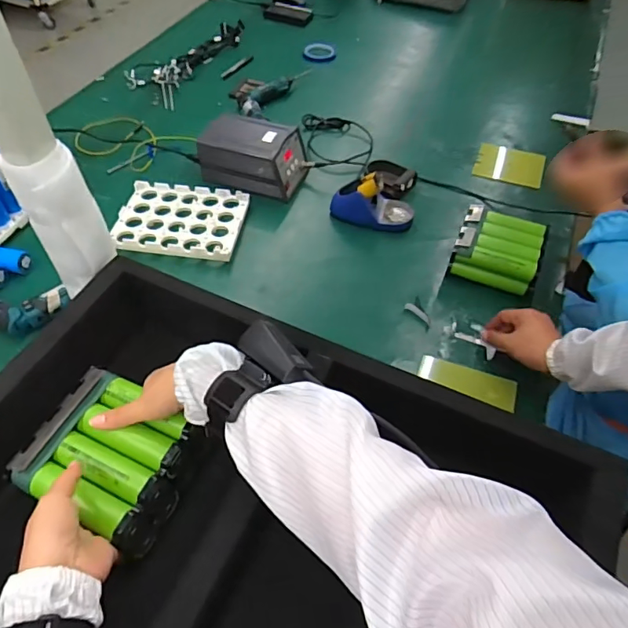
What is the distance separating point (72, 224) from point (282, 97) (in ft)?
2.65

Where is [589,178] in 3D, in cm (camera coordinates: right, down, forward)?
(41.7, -20.5, 76.7)

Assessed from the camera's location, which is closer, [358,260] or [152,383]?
[152,383]

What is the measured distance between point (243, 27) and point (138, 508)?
1.36 metres

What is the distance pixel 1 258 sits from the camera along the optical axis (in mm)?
830

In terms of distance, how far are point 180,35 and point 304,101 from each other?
17.46 inches

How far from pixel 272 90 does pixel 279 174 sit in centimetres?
34.7

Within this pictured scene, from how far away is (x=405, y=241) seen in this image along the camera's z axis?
93.4 centimetres

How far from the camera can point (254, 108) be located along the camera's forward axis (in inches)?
44.13

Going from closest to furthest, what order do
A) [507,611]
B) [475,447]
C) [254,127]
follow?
1. [507,611]
2. [475,447]
3. [254,127]

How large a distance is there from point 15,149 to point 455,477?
47.8cm

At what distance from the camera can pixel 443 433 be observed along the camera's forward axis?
1.889ft

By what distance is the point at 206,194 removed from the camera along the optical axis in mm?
964

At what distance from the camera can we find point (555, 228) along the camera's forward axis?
93.2 cm

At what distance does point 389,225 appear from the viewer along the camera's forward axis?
3.066ft

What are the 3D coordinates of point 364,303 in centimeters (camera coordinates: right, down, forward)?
(8.5, -1.7, 84.0)

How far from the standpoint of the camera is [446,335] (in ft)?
2.60

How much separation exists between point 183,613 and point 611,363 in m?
0.52

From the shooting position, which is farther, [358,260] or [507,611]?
[358,260]

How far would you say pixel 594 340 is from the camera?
0.60m

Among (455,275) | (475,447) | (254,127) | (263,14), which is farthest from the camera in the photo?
(263,14)

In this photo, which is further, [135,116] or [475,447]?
[135,116]

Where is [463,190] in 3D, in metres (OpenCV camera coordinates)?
(0.304, -0.252, 1.024)
